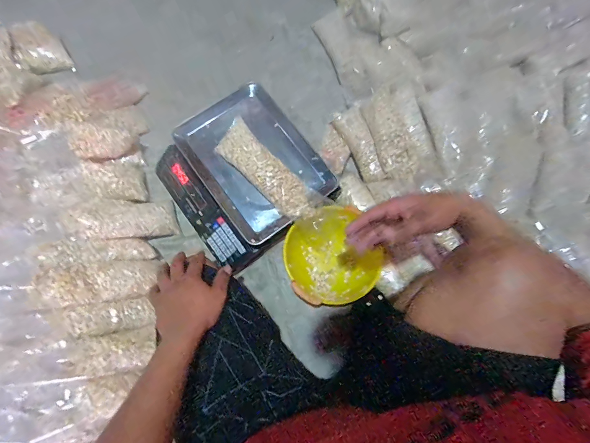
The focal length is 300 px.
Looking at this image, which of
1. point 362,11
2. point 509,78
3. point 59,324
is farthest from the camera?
point 362,11

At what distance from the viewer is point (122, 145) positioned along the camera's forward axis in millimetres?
701

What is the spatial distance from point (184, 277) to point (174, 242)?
0.21 meters

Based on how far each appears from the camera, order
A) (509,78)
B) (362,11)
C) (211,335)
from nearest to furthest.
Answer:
(211,335) → (509,78) → (362,11)

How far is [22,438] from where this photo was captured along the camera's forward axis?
0.47 metres

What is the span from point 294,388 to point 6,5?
55.39 inches

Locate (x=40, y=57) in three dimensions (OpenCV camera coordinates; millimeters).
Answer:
(-658, -423, 786)

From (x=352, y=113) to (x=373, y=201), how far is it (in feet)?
0.74

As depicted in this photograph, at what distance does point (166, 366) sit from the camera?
423 mm

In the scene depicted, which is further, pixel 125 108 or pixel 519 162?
pixel 125 108

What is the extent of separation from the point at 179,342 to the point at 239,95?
0.53 meters

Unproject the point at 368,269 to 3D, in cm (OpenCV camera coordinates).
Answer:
(16.8, 10.9, 69.2)

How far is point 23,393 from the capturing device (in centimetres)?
50.5

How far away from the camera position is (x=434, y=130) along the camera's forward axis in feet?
2.34

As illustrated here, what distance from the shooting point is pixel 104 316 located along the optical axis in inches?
23.18

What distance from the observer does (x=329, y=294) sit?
695mm

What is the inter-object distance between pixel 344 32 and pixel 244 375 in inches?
34.23

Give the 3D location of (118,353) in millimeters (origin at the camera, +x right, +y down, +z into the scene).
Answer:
(-326, 242, 560)

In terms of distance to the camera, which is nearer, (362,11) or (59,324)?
(59,324)

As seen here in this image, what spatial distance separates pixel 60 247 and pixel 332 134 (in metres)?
0.65

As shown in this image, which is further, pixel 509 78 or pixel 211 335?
pixel 509 78

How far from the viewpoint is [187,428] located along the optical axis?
39.6cm

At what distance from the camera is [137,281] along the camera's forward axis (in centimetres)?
63.1
